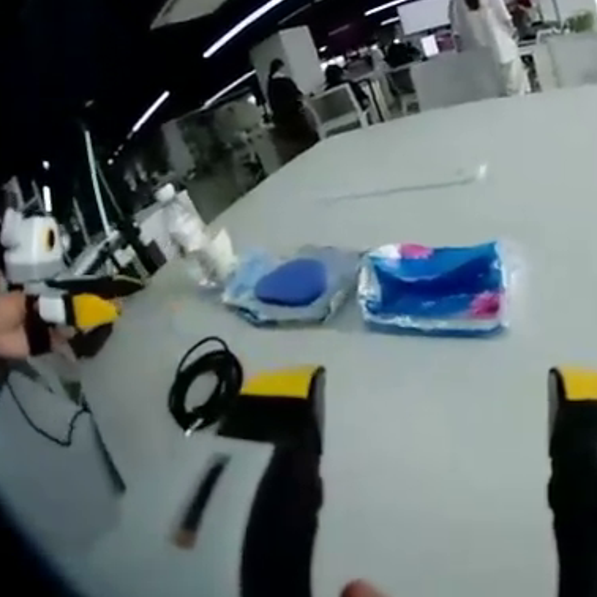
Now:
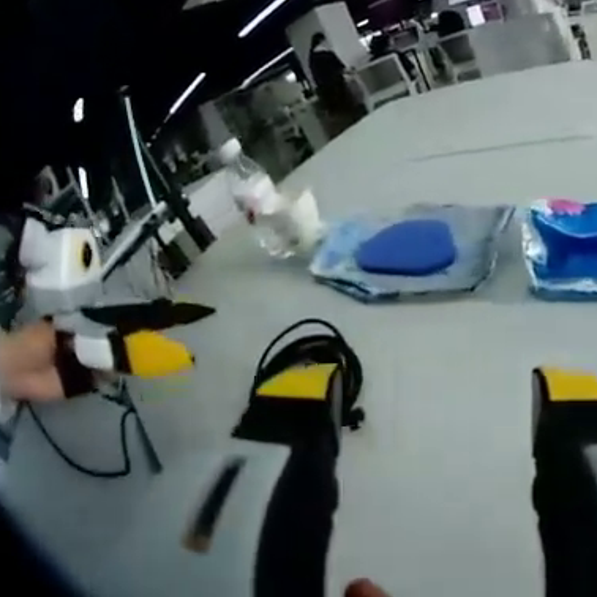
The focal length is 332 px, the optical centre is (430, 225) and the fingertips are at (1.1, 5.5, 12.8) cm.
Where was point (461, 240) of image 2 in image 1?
[332, 278]
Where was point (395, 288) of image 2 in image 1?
[275, 315]
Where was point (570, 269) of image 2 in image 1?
[398, 307]
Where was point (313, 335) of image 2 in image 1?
[215, 350]
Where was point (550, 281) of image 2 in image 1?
[380, 316]
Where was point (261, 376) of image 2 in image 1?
[178, 383]
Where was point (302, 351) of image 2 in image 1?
[212, 362]
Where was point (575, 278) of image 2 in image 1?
[397, 315]
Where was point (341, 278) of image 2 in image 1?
[242, 306]
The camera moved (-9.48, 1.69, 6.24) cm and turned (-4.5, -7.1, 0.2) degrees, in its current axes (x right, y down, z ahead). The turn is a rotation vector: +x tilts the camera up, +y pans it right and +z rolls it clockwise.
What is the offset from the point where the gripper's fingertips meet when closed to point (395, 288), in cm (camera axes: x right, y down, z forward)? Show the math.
Match in image 1: (275, 315)
Lens distortion: too large to triangulate
Depth ≈ 28.6 cm
Right of the camera = (x − centre x) × depth / focal length = (395 − 430) × 28.6 / 332 = -3.0 cm
Down from the camera = (y − centre y) × depth / focal length = (288 − 225) × 28.6 / 332 = 5.4 cm
From the fingertips = (right, down, depth) − fingertips = (-3.0, 5.4, 28.6) − (1.1, 5.5, 12.8) = (-4.1, -0.1, 15.8) cm
If I closed now, would that point be between the fingertips? no
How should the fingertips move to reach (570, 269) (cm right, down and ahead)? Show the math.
Match in image 1: (398, 307)
Lens distortion: too large to triangulate
Depth ≈ 22.5 cm
Right of the camera ≈ 10.3 cm
Down from the camera ≈ 3.2 cm
From the fingertips = (right, down, depth) − fingertips = (10.3, 3.2, 22.5) − (1.1, 5.5, 12.8) = (9.2, -2.3, 9.7) cm
If I closed now, would that point be between the fingertips? no
